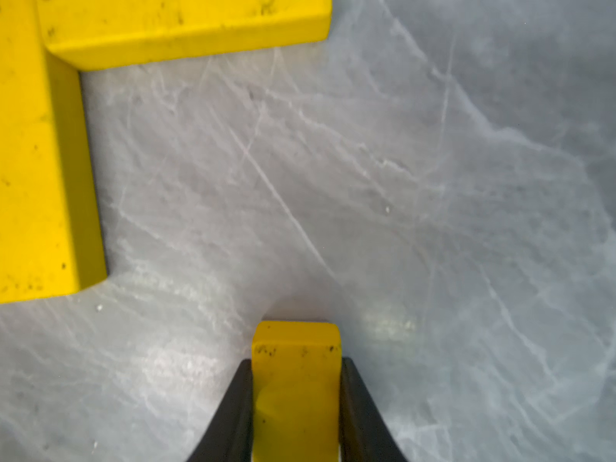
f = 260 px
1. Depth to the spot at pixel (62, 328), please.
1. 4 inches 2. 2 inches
1.
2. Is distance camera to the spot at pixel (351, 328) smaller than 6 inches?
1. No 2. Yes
2.
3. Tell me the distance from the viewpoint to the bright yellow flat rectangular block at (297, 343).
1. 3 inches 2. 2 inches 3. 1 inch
1.
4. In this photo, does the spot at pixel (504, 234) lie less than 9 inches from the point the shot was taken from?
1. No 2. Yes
2.
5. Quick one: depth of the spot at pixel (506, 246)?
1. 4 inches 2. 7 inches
1.
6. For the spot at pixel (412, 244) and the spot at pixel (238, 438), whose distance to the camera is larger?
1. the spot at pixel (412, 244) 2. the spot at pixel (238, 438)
1.
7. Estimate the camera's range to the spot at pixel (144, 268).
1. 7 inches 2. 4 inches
2.
